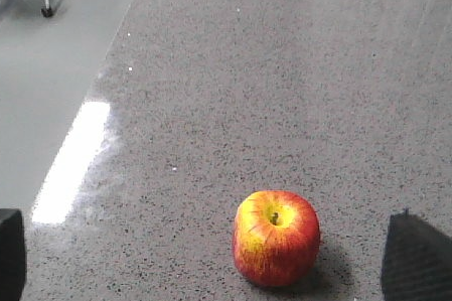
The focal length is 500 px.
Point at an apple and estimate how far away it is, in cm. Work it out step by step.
Pixel: (276, 230)
Edges: (276, 190), (276, 286)
Span in pixels = 286 - 190 = 96 px
Physical span ≈ 7.3 cm
Depth = focal length * physical span / span in pixels = 500 * 7.3 / 96 = 38.0 cm
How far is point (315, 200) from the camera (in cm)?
47.9
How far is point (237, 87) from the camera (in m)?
0.634
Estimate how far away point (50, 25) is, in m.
2.564
